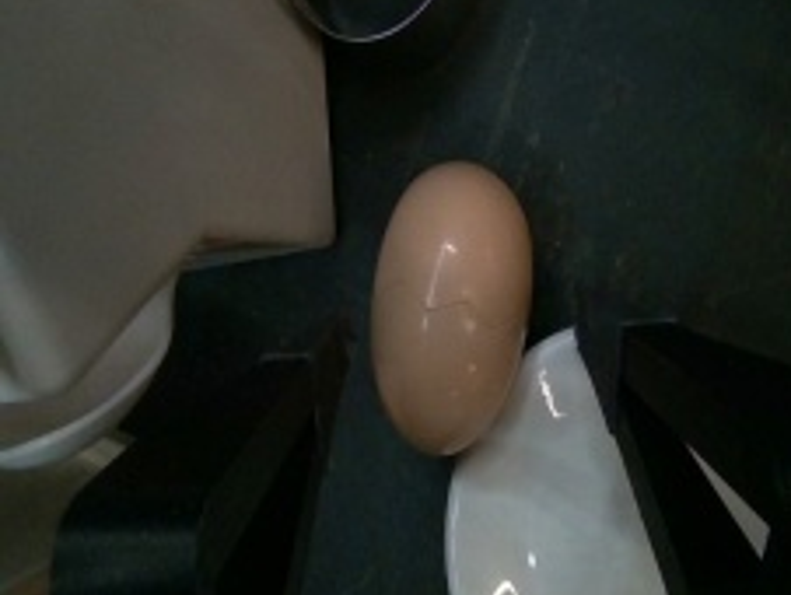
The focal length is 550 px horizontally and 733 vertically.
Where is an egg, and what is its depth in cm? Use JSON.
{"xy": [449, 309], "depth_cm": 14.7}
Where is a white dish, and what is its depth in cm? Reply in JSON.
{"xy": [593, 540], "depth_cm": 16.4}
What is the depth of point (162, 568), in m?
0.07
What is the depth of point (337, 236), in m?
0.20
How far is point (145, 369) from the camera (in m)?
0.11
